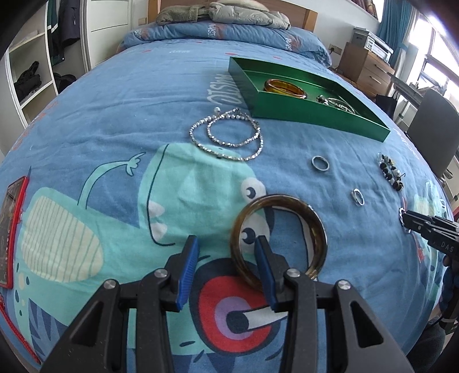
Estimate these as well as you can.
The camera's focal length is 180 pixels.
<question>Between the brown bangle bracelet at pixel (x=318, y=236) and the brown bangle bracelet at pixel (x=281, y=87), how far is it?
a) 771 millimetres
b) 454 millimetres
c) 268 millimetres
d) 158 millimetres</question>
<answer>c</answer>
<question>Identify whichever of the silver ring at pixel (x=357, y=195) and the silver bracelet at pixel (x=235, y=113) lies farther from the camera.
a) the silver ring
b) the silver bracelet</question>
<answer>b</answer>
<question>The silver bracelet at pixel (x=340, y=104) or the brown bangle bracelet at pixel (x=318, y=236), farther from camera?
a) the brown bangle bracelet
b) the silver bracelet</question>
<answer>b</answer>
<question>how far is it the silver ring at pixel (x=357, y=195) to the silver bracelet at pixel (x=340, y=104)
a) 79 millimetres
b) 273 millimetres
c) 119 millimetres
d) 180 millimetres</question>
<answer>b</answer>
